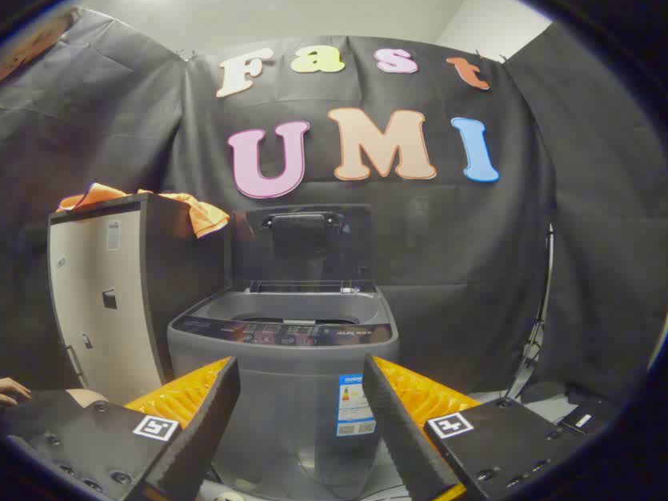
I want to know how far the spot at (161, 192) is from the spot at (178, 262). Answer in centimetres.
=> Looks like 57.4 centimetres.
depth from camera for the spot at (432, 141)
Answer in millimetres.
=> I'd say 777 millimetres.
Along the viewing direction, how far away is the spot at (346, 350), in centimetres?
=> 31.9 centimetres.
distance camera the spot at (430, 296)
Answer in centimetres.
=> 80.3 centimetres from the camera.
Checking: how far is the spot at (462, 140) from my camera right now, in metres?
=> 0.774 metres or so.
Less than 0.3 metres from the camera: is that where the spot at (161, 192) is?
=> Nope
